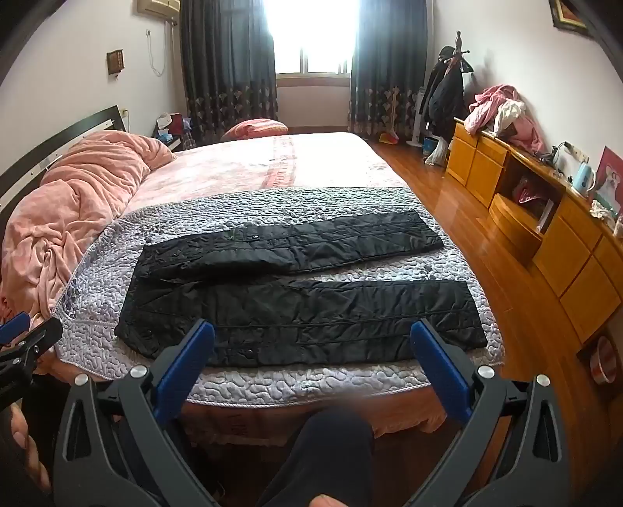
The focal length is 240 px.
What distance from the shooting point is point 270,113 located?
2.93 metres

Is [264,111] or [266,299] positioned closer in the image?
[266,299]

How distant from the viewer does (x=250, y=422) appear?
15.92 inches

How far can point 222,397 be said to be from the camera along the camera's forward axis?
38.6 cm

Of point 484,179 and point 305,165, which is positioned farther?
point 484,179

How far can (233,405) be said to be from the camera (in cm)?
37.9

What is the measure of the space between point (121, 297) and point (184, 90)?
346.9 cm

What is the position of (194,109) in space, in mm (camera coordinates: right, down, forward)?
(-1700, -2154, 2675)

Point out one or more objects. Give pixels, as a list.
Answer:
- wooden dresser (545, 218)

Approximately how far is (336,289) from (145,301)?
0.50 metres

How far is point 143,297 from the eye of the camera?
514 mm

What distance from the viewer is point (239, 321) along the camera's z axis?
495 mm

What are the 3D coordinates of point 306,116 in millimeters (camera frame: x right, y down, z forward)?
(-69, -2093, 3105)

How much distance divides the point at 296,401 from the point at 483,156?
2.42 metres

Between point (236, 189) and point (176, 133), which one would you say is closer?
point (236, 189)

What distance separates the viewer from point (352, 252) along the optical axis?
0.64m

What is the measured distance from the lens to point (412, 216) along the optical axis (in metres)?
0.80

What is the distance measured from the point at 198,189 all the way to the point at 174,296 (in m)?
0.67
